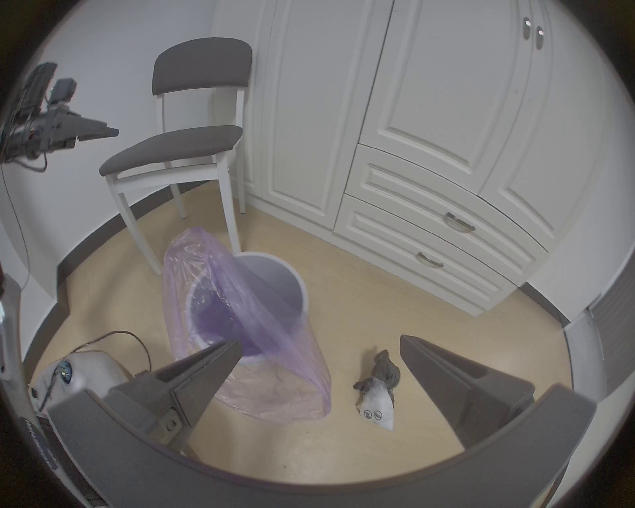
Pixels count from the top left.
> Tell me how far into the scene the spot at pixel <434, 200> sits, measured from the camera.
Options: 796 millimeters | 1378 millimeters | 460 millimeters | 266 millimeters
460 millimeters
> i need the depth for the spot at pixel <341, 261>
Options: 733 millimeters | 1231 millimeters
733 millimeters
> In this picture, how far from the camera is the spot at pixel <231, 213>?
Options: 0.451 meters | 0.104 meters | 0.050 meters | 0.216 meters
0.451 meters
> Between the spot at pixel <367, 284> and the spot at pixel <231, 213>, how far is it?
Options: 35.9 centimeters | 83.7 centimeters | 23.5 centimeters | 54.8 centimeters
54.8 centimeters
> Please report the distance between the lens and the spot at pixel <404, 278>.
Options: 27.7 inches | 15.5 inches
27.7 inches
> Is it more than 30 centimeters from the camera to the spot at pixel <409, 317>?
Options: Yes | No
Yes
